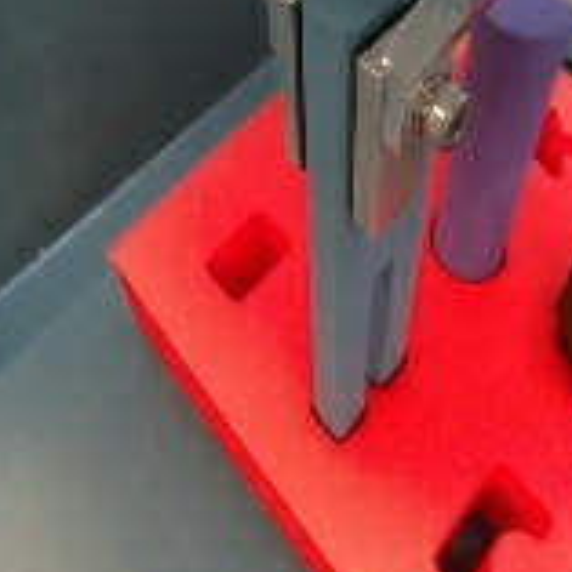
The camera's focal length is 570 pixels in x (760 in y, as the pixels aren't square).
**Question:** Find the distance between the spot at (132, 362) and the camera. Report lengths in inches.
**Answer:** 11.8 inches.

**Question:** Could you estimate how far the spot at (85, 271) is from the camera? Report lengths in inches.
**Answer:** 12.9 inches.

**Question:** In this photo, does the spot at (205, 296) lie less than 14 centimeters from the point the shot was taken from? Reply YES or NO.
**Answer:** NO.

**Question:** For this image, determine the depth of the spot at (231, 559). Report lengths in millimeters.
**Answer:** 256 millimeters.

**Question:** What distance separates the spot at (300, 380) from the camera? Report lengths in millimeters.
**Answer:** 235 millimeters.

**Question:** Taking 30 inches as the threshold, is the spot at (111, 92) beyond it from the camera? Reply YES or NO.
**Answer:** NO.

